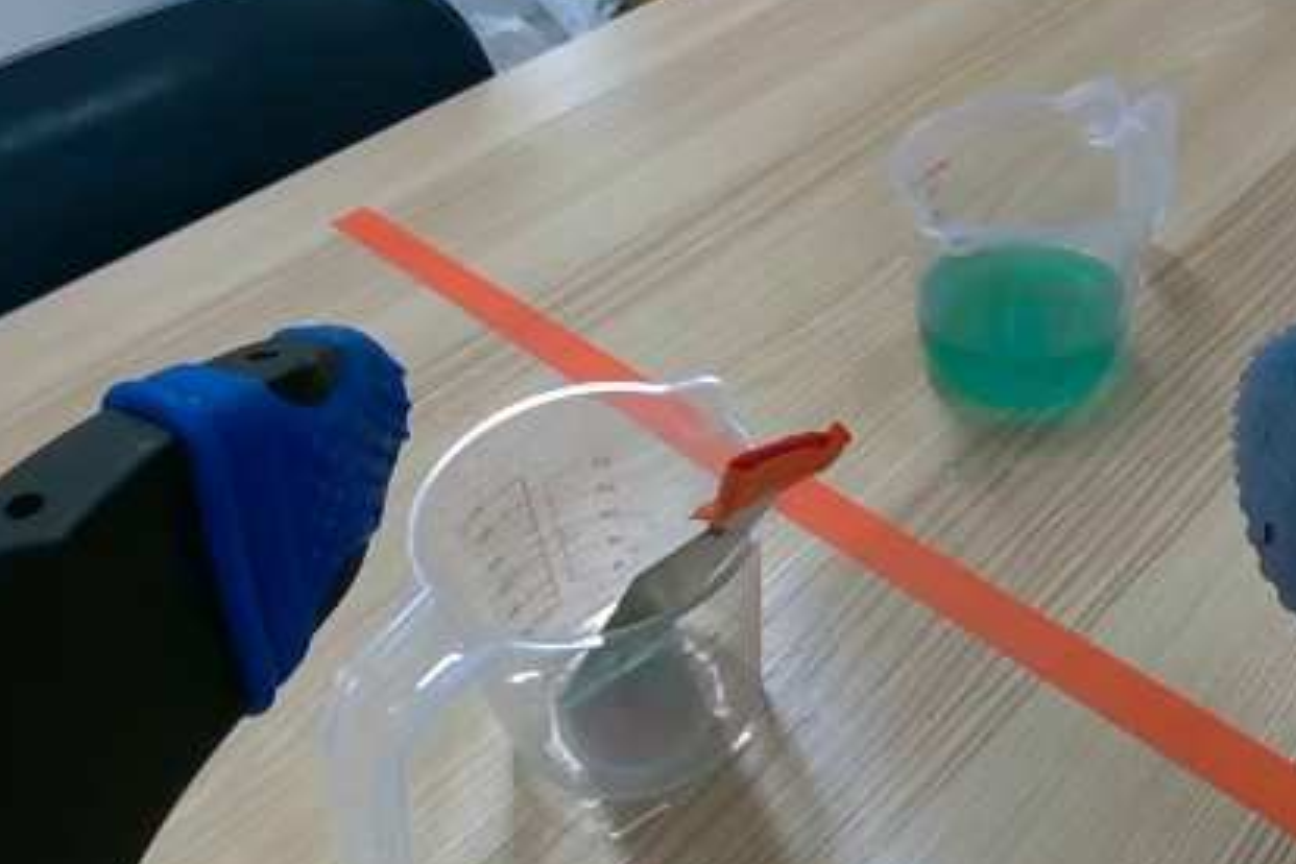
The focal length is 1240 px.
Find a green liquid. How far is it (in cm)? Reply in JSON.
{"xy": [1022, 324], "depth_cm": 42.5}
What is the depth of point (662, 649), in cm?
29.3
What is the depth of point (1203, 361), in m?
0.46
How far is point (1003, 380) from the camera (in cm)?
43.8
